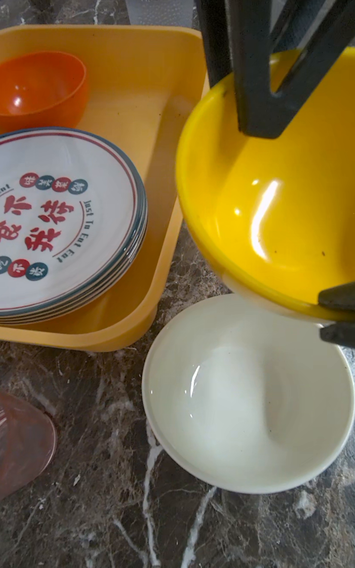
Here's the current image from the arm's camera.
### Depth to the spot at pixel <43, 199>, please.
286 millimeters

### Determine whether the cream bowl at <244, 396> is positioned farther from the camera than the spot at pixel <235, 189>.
yes

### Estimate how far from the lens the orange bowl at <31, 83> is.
355 millimeters

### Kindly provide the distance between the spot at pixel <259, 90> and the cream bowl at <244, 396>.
183 millimeters

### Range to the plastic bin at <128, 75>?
374 millimeters

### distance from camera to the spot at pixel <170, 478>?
193 millimeters

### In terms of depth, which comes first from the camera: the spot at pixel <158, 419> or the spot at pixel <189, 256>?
the spot at pixel <158, 419>

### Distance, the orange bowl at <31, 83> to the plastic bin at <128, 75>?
105 millimeters

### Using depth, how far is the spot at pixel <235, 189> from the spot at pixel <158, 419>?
129 millimeters

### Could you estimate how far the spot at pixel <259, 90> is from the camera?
119 millimeters

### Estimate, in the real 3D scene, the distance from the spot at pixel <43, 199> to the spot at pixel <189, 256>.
142 millimeters

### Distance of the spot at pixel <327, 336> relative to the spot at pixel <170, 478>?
171 millimeters

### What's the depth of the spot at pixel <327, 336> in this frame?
87 millimeters

